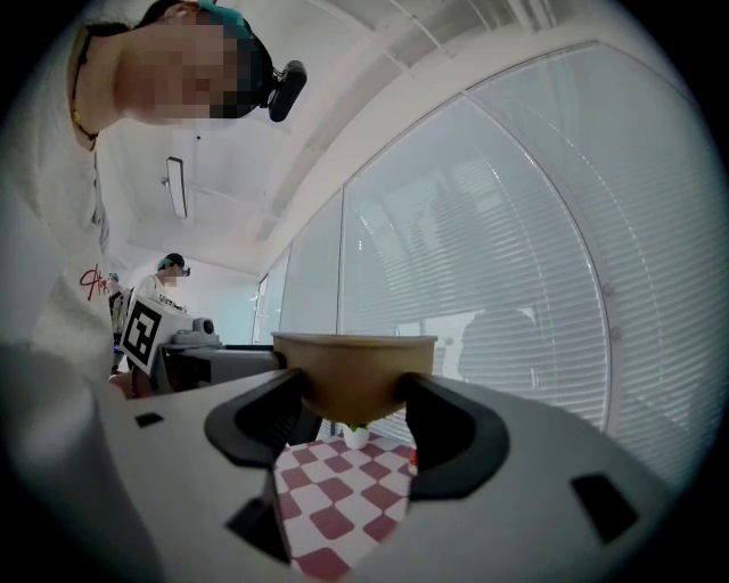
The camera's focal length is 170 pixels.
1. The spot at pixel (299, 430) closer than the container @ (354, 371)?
no
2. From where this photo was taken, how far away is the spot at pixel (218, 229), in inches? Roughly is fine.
The spot at pixel (218, 229) has a depth from the camera of 112 in.
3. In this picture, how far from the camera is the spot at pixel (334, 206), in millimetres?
The distance between the lens and the spot at pixel (334, 206) is 1329 mm.
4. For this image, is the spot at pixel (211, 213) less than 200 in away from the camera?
yes
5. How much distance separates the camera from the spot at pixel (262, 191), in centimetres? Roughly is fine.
From the viewpoint of this photo, the spot at pixel (262, 191) is 233 cm away.
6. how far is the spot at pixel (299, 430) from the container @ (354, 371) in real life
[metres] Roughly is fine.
Straight-line distance, the container @ (354, 371) to the spot at pixel (299, 430): 0.83 m.
